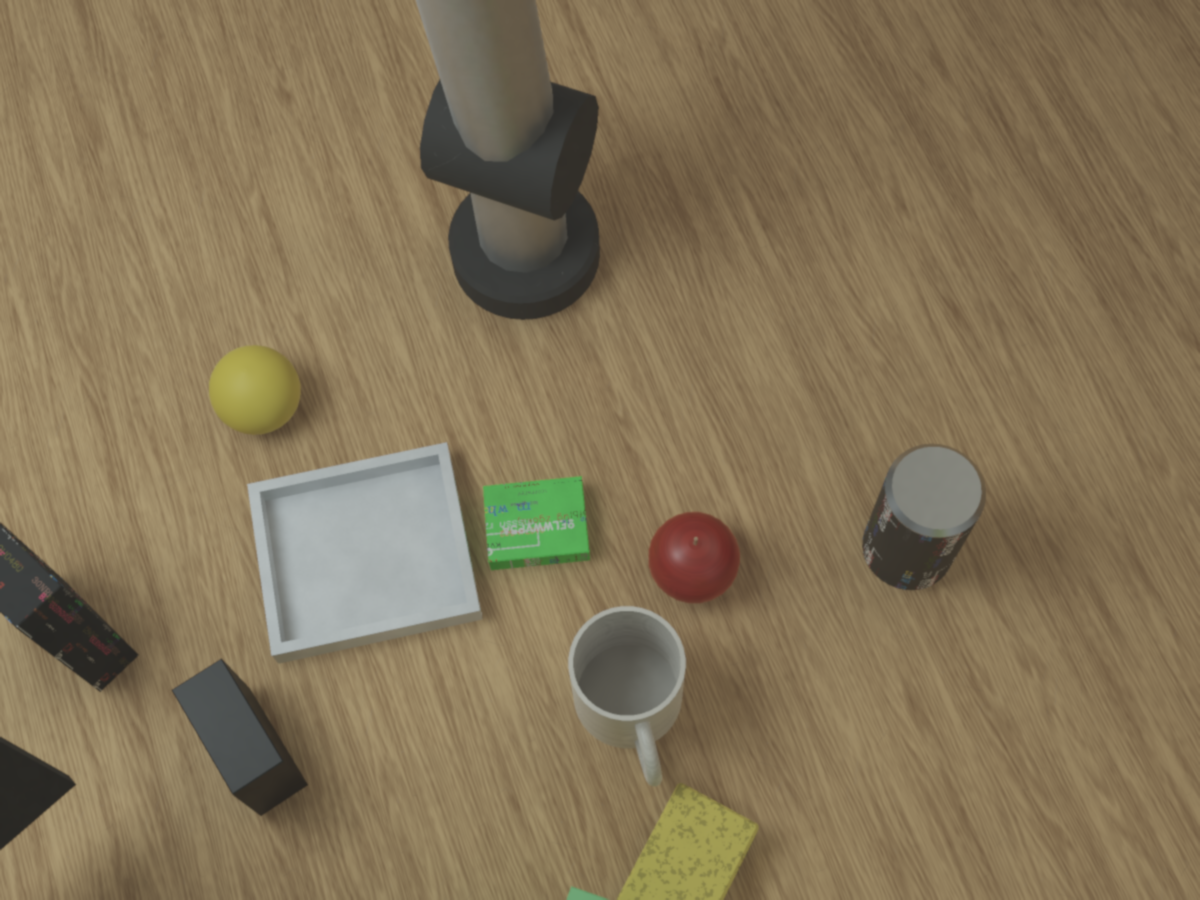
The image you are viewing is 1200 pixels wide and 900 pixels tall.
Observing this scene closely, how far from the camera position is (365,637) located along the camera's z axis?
109.5 cm

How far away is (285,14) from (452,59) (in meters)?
0.46

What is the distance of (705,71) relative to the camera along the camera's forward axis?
1.29 meters

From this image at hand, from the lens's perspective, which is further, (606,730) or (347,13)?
(347,13)

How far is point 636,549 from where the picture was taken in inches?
44.63

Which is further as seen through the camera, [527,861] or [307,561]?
[307,561]

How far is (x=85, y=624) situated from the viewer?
1.02 m

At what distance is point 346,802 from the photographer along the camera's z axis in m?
1.07

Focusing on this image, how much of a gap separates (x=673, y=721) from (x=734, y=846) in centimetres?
9.8

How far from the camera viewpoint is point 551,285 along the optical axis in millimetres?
1180

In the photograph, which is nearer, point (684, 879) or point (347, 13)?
point (684, 879)

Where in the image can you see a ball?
(254, 389)

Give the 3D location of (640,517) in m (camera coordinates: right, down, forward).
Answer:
(0.030, 0.050, 1.143)

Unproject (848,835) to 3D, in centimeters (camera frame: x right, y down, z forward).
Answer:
(16.8, 26.1, 105.1)

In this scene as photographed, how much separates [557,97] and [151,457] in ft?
1.36

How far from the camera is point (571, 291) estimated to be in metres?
1.19

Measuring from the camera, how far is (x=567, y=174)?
1066 millimetres

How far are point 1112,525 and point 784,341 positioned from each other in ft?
0.91
